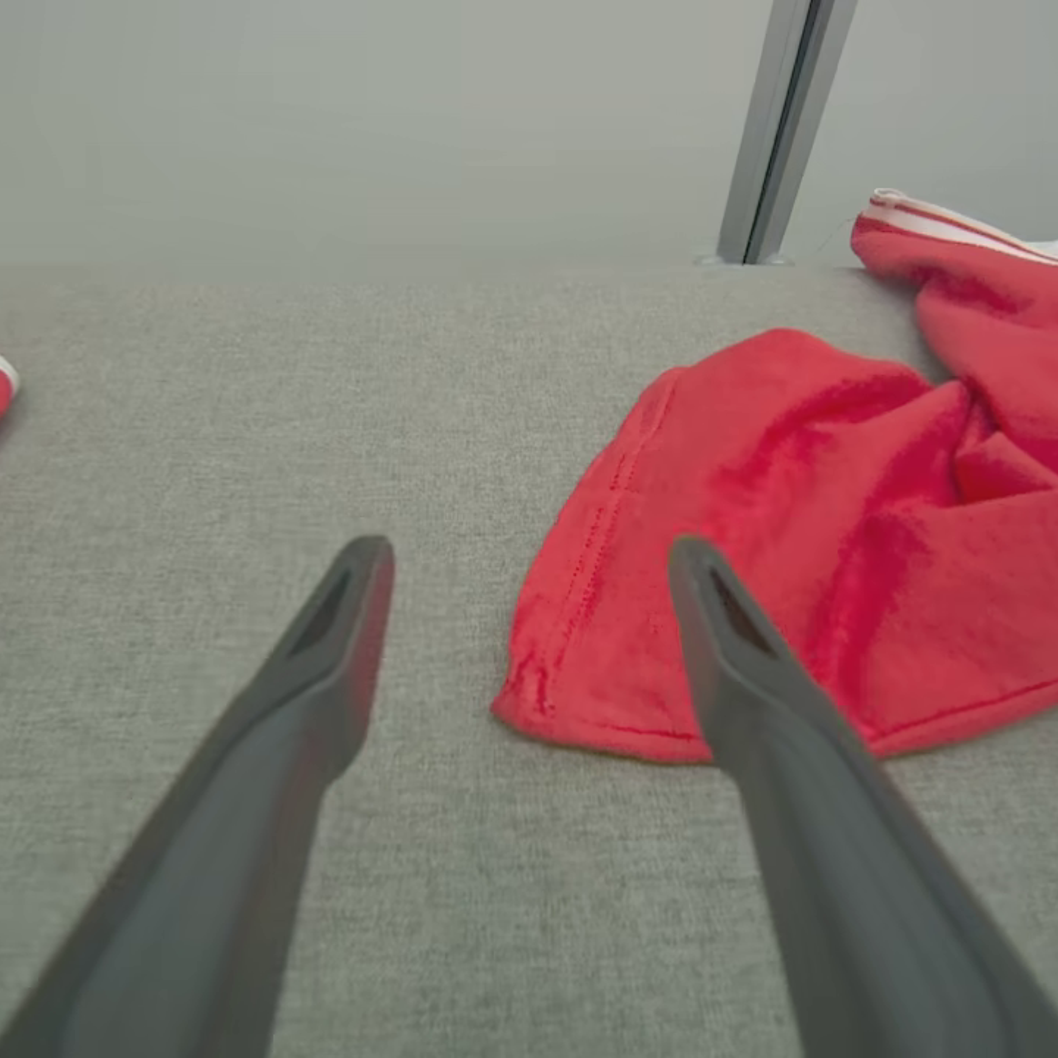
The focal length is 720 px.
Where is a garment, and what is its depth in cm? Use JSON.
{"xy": [989, 531], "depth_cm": 18.3}
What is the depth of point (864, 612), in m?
0.19
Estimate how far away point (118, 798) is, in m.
0.16
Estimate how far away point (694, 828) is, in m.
0.16
